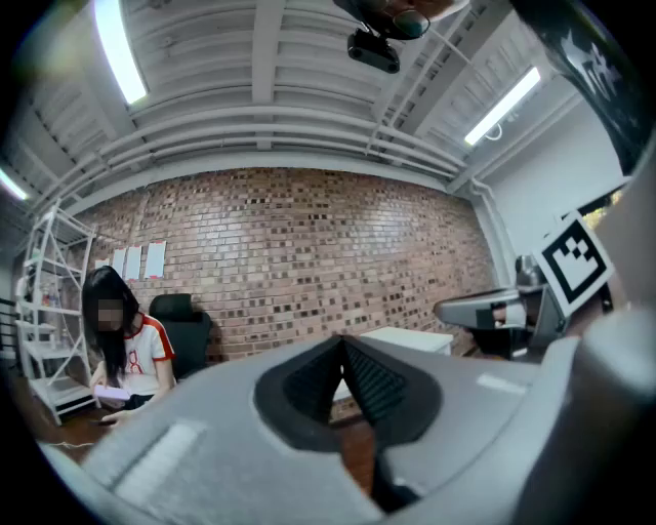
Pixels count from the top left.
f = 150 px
**Question:** Given the spot at pixel <262, 340> and the spot at pixel <229, 162>, return the one closer to the camera. Format: JSON
**Answer:** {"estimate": "spot at pixel <262, 340>"}

**Question:** Can you tell how far the spot at pixel <241, 187> is from the camera in cm? Format: JSON
**Answer:** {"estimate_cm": 116.0}

**Question:** Of the spot at pixel <361, 120> and the spot at pixel <472, 204>, which has the smaller depth? Format: JSON
**Answer:** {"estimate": "spot at pixel <361, 120>"}

